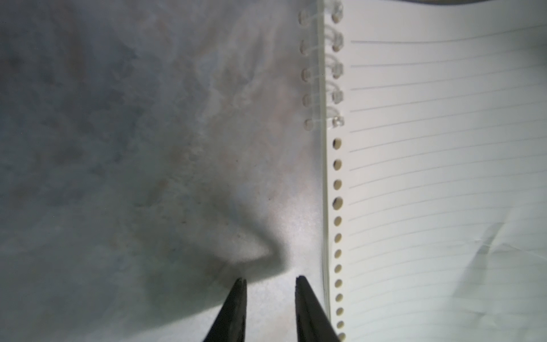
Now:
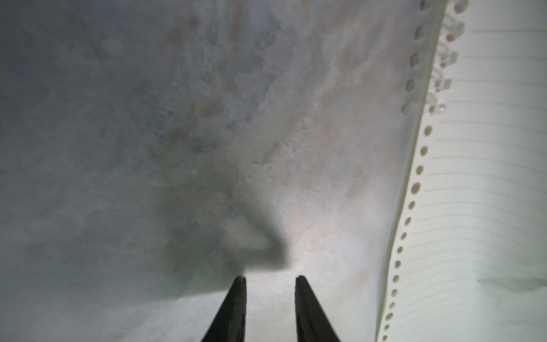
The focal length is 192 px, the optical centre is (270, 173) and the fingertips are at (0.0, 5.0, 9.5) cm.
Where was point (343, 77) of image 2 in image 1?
[229, 100]
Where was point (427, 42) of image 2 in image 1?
[315, 54]
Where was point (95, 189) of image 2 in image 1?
out of view
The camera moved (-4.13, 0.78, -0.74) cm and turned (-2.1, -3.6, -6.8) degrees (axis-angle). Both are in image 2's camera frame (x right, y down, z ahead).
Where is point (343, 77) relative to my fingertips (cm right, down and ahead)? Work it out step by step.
Same point in image 1: (229, 100)
Lens distortion: small
With the camera's turn undone = (229, 100) rotated by (2.1, 3.6, 6.8) degrees = (250, 89)
Parallax in x = 250 - 343 = -93 px
Pixels from centre = 250 - 270 = -20 px
Depth = (focal length * move right - pixels from centre * move ahead) / parallax = (192 * (-4.13) - (-20) * (-0.74)) / (-93) = (-792.96 - 14.8) / (-93) = -807.76 / (-93) = 8.7 cm
Right of the camera ~ 3.3 cm
Down from the camera ~ -4.1 cm
Offset = (right, down, depth) - fingertips = (3.3, -4.1, 8.7) - (0.0, 5.0, 9.5) = (3.3, -9.1, -0.8) cm
Between the fingers? no
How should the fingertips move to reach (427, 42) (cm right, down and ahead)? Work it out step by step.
Same point in image 1: (315, 54)
Lens distortion: small
With the camera's turn undone = (315, 54) rotated by (2.1, 3.6, 6.8) degrees = (344, 49)
Parallax in x = 344 - 427 = -83 px
Pixels from centre = 344 - 270 = 74 px
Depth = (focal length * move right - pixels from centre * move ahead) / parallax = (192 * (-4.13) - 74 * (-0.74)) / (-83) = (-792.96 - (-54.76)) / (-83) = -738.2 / (-83) = 8.9 cm
Right of the camera ~ 7.3 cm
Down from the camera ~ -5.7 cm
Offset = (right, down, depth) - fingertips = (7.3, -5.7, 8.9) - (0.0, 5.0, 9.5) = (7.3, -10.7, -0.6) cm
Between the fingers? no
